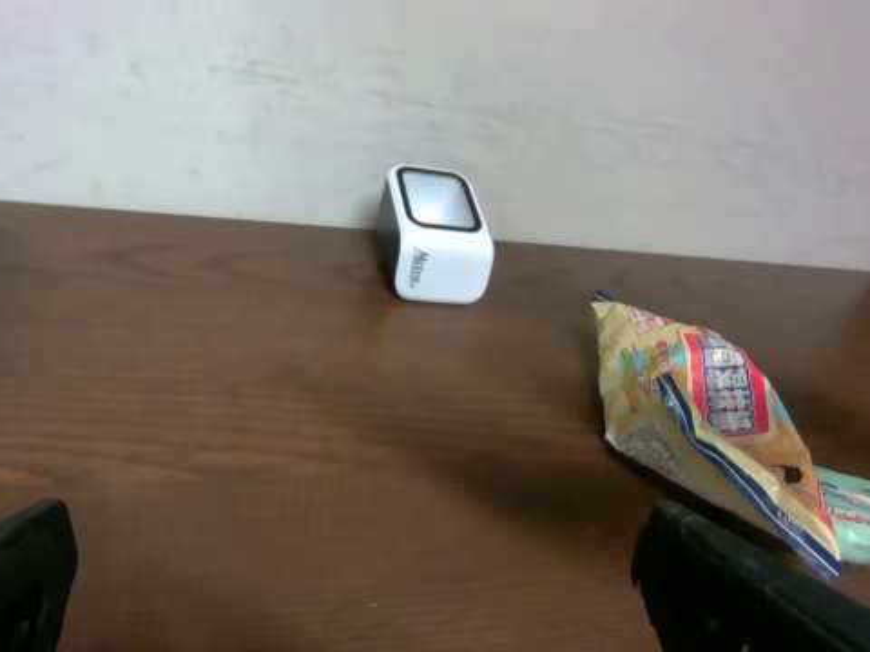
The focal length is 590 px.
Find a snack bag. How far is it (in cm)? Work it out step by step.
Position in the image: (696, 415)
Edges: (685, 487), (756, 369)
Size in the image = sqrt((756 - 685)^2 + (487 - 369)^2) = 138 px
True size: about 8.5 cm
Depth = focal length * true size / size in the image = 590 * 8.5 / 138 = 36.3 cm
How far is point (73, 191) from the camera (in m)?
0.561
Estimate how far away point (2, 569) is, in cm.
7.8
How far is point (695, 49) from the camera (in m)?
0.614
